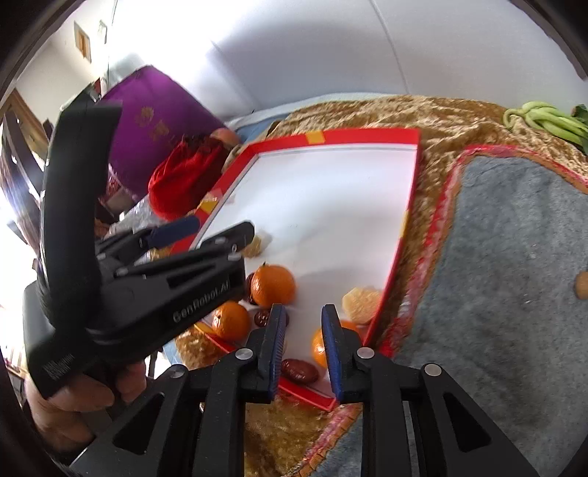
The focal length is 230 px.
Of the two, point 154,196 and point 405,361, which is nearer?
point 405,361

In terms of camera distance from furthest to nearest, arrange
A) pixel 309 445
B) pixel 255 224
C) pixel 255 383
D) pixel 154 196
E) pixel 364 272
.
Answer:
pixel 154 196 → pixel 255 224 → pixel 364 272 → pixel 309 445 → pixel 255 383

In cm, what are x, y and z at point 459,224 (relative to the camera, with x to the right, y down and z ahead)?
(12.6, -2.2, 14.5)

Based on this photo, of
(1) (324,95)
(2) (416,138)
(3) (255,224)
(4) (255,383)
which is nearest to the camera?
(4) (255,383)

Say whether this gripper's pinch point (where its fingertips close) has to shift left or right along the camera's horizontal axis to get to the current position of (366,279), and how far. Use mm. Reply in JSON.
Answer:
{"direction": "right", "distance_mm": 49}

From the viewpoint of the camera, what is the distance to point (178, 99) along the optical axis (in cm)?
37.1

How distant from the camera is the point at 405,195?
0.186 metres

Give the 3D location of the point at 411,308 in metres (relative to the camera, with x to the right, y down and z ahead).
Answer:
(0.075, 0.037, 0.135)

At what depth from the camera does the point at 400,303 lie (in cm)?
14.0

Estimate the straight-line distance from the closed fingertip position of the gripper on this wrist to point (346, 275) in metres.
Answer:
0.060

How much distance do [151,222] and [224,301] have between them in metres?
0.408

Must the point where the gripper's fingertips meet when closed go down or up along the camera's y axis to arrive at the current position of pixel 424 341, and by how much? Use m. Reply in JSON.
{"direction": "down", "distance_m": 0.020}

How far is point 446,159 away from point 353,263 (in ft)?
0.489

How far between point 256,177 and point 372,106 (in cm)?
20.9

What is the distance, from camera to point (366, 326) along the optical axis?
0.472 ft

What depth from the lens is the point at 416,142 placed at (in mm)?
198

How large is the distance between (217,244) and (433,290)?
0.474ft

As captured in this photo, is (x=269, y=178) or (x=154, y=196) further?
(x=154, y=196)

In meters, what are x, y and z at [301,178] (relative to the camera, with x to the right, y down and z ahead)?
(0.002, -0.090, 0.263)

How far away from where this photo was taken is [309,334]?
0.530ft

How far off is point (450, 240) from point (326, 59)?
37.4 centimetres

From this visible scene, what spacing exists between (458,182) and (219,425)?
22.0 cm

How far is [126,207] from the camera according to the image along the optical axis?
58.2cm

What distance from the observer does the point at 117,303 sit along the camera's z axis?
6.7cm

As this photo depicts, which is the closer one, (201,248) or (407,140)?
(201,248)

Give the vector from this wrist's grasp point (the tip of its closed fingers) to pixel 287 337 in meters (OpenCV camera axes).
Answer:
(-0.011, 0.029, 0.039)

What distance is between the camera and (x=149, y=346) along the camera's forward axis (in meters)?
0.069
